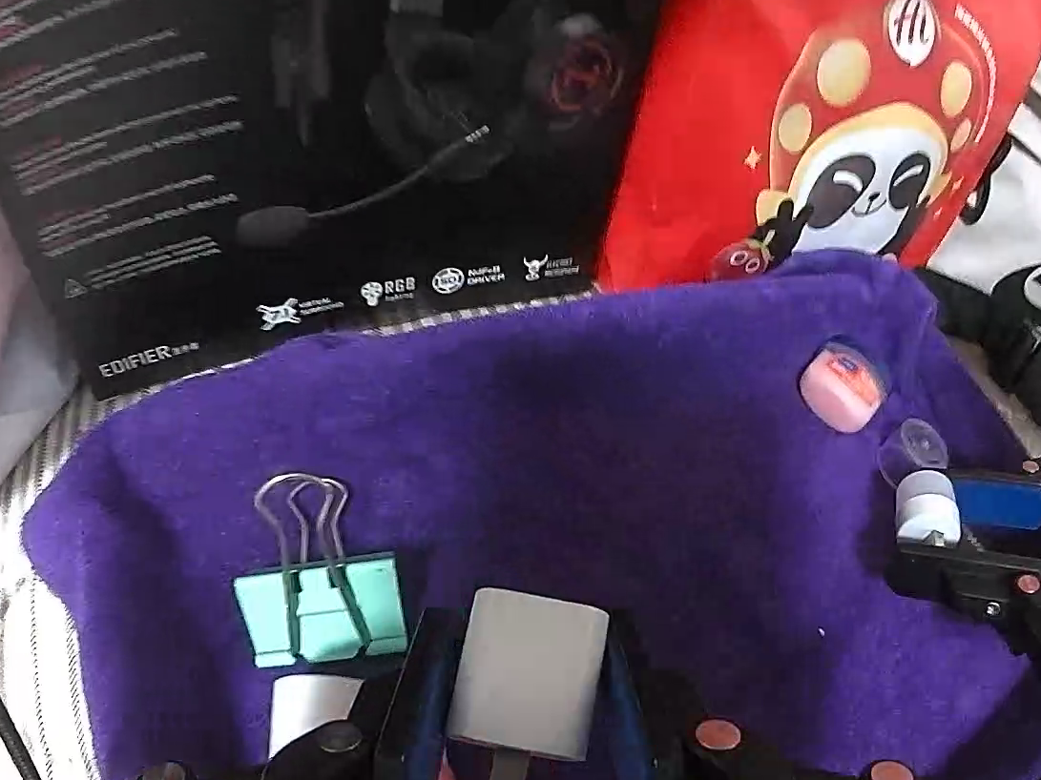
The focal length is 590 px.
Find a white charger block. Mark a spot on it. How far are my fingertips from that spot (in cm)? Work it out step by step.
Where the fingertips would meet: at (523, 627), depth ≈ 13.1 cm
White charger block: at (531, 659), depth ≈ 10.1 cm
Ahead = object depth - fingertip depth = 10.1 - 13.1 = -3.0 cm
Right of the fingertips ≈ 0.2 cm
Down from the fingertips ≈ -0.2 cm
Total distance = √(ahead² + right² + down²) = √((-3.0)² + 0.2² + (-0.2)²) = 3.0 cm
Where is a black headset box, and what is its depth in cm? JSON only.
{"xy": [282, 78], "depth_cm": 12.0}
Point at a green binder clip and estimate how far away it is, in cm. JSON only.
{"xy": [335, 607], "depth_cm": 13.7}
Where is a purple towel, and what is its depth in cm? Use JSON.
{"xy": [632, 453], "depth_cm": 19.1}
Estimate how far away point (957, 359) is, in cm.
20.9
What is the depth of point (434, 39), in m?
0.127
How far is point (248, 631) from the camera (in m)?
0.140
